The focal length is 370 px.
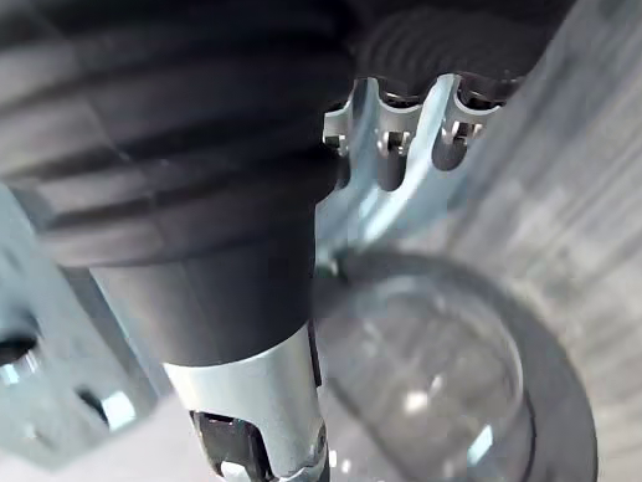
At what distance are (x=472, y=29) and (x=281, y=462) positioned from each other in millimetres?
104

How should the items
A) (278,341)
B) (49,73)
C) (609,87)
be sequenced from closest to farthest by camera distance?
(49,73), (278,341), (609,87)

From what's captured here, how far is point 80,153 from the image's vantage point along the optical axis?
0.052m

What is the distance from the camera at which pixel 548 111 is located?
57.6 cm

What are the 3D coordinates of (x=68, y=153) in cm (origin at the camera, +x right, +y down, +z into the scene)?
(-3.3, -1.1, 5.2)

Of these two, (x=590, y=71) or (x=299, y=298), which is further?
(x=590, y=71)

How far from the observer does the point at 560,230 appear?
63.3 centimetres

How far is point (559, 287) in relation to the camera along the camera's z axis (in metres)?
0.673

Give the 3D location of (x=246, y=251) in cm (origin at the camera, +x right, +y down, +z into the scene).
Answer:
(-1.2, 0.2, 6.1)

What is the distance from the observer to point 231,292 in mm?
63

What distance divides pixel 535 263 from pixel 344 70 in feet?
2.406

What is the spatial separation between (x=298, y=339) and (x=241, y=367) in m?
0.012

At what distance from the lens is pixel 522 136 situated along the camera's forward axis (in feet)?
2.001

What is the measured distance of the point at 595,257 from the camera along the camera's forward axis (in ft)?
2.013

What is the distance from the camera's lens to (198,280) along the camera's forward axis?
0.061m

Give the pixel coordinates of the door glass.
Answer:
(429, 395)

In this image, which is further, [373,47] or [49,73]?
[373,47]

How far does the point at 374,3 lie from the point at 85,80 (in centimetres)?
4.7
